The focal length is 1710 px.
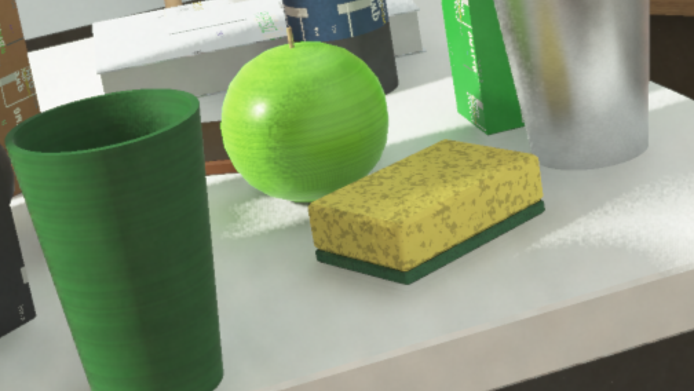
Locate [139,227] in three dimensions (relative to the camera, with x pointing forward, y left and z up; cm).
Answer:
(62.4, 7.6, -1.2)

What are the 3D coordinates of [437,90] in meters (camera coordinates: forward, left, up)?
(0.994, -0.052, 0.061)

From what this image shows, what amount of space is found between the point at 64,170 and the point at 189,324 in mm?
80

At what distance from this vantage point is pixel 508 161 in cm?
77.6

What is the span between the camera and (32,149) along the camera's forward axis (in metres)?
0.659

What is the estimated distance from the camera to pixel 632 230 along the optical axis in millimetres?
753

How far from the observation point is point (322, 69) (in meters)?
0.817

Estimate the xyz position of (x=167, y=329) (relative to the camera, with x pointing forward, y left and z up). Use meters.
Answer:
(0.644, 0.068, -0.051)

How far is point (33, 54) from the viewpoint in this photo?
123.7 centimetres

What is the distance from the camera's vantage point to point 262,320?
0.725 metres

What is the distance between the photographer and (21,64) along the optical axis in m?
0.930

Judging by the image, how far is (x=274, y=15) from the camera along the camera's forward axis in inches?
43.66

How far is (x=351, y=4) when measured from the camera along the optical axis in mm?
975
